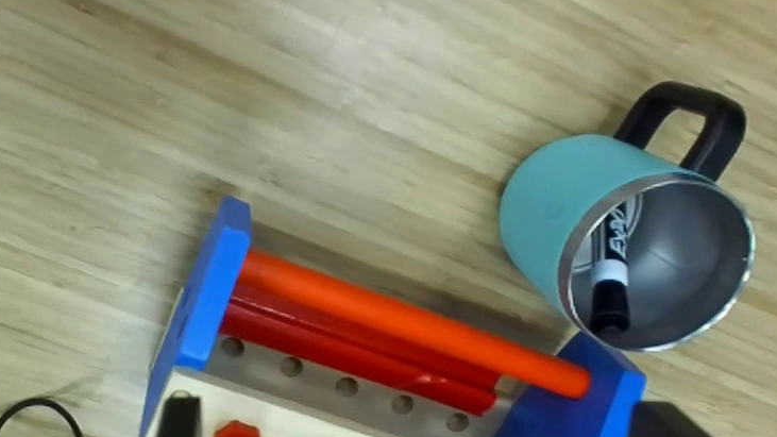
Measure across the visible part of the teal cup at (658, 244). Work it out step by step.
True span ≈ 11.5 cm
Endpoints: (599, 135), (705, 329)
Span in pixels = √((705 − 599)² + (329 − 135)²) = 221 px
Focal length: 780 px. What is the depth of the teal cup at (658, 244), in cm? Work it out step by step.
Distance = focal length × true span ÷ span in pixels = 780 × 11.5 ÷ 221 = 40.6 cm
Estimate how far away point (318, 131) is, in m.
0.450
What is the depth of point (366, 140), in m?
0.453
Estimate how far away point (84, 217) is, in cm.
46.8
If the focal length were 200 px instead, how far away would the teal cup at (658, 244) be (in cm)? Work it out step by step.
Distance = focal length × true span ÷ span in pixels = 200 × 11.5 ÷ 221 = 10.4 cm
